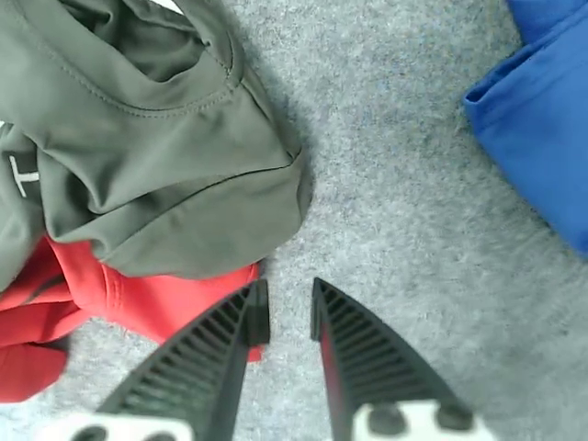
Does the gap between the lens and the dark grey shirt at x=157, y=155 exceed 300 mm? no
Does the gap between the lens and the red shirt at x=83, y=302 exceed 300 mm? no
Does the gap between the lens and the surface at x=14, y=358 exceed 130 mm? yes
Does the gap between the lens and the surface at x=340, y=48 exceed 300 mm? no
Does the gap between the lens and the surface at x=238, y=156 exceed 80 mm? yes
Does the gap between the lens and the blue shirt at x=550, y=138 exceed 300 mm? no
